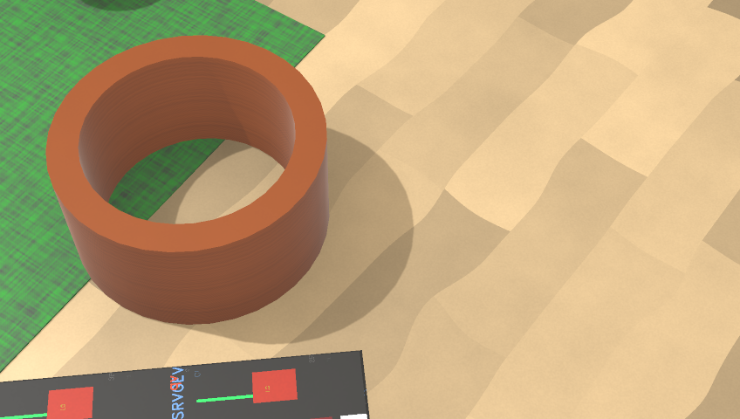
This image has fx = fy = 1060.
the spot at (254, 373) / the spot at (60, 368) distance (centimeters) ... 10.0
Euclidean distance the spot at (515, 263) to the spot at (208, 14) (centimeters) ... 18.3
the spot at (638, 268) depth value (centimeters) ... 40.2
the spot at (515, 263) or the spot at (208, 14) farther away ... spot at (208, 14)
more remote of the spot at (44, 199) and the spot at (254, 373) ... spot at (44, 199)
